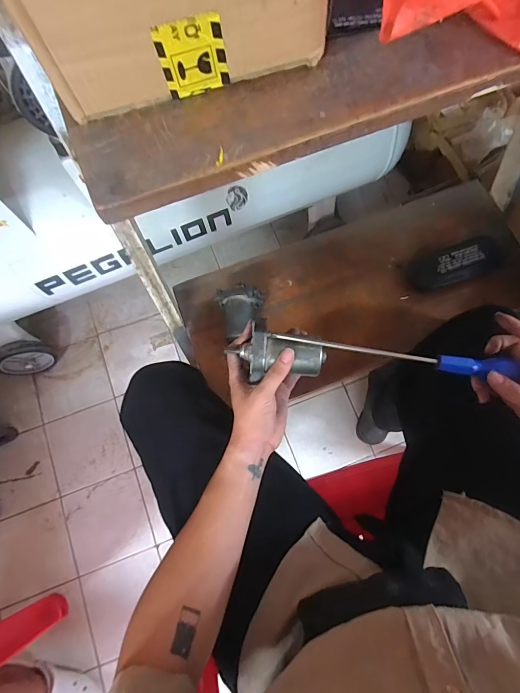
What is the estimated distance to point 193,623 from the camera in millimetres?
341

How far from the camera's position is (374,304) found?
645mm

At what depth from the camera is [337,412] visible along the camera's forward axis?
98.6cm

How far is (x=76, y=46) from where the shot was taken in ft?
0.84

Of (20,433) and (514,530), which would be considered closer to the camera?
(514,530)

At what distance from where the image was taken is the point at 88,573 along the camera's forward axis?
891mm

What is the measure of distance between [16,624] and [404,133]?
1.29 m

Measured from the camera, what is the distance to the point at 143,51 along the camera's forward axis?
0.27 m

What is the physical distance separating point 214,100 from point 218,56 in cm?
2.7

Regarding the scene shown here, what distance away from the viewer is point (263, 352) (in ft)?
1.42

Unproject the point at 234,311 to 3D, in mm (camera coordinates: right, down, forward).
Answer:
(-39, -53, 609)

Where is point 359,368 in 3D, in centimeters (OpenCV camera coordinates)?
(17.3, 4.1, 62.9)

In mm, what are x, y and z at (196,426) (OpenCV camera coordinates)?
(-76, 102, 462)

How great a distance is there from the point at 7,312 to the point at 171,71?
2.377 feet

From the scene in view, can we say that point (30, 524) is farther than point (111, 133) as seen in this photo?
Yes

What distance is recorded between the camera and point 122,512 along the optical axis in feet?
3.10

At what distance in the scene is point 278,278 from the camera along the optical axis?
67.0 cm

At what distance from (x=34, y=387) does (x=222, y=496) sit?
0.85m

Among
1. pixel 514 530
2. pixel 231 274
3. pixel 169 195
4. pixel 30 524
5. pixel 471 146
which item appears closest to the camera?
pixel 169 195

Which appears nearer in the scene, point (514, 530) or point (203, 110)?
point (203, 110)

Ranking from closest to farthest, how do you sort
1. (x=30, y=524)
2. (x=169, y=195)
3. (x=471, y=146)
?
1. (x=169, y=195)
2. (x=30, y=524)
3. (x=471, y=146)

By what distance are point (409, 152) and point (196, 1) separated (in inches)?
40.27

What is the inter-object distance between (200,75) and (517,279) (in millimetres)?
598
